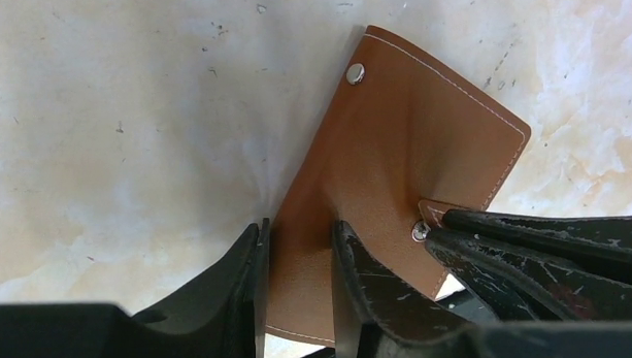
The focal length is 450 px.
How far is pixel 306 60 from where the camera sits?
13.9 cm

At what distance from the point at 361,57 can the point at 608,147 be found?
0.153 metres

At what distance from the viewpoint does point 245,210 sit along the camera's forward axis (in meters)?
0.148

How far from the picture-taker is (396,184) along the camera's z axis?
16.3 centimetres

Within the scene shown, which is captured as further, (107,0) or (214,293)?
(107,0)

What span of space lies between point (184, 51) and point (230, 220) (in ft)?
0.182

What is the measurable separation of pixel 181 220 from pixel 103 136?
35 mm

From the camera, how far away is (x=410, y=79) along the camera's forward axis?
0.152 metres

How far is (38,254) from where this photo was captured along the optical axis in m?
0.124

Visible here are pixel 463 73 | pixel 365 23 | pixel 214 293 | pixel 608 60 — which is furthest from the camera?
pixel 608 60

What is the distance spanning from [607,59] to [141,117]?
7.77 inches

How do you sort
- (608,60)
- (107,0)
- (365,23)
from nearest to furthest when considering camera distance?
(107,0), (365,23), (608,60)

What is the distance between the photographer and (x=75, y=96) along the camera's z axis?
11.4 centimetres

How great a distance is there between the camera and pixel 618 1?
0.190m

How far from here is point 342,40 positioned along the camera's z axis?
0.465 ft

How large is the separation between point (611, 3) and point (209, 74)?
0.565 feet

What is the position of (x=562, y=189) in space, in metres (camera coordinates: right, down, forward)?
(0.119, 0.005, 0.219)

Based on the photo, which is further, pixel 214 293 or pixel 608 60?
pixel 608 60

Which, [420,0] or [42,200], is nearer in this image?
[42,200]

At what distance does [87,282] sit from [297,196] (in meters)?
0.071

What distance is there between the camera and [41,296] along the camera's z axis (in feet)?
0.420

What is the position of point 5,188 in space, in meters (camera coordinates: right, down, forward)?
(-0.083, 0.002, 0.114)

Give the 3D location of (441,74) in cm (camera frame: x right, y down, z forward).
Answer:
(4.4, -3.6, 15.7)
